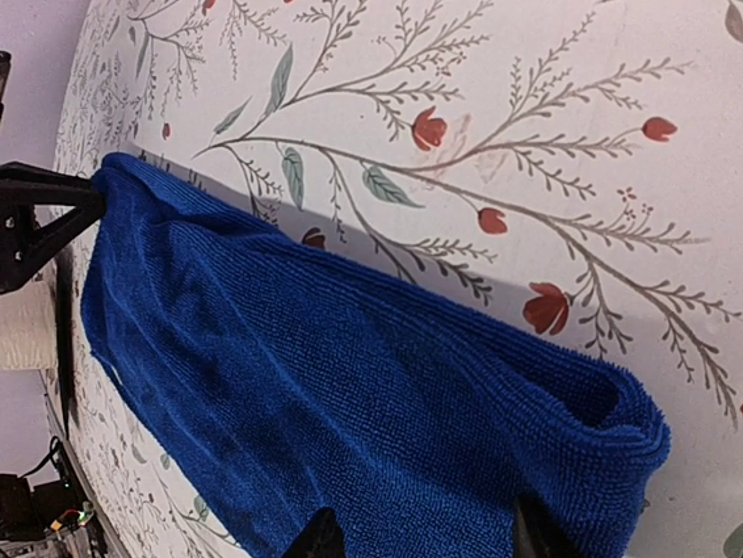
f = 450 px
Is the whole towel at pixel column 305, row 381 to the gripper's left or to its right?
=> left
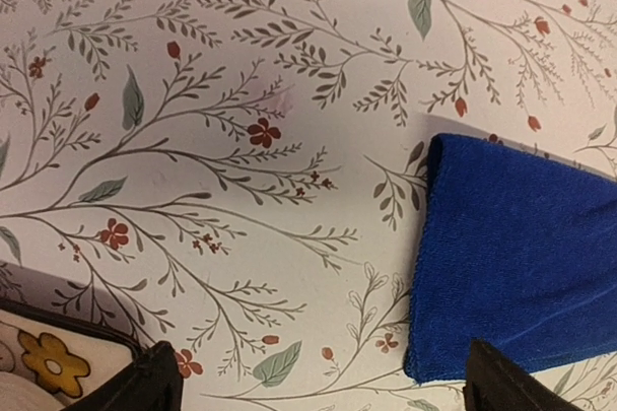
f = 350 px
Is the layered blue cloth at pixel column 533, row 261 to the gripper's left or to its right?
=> right
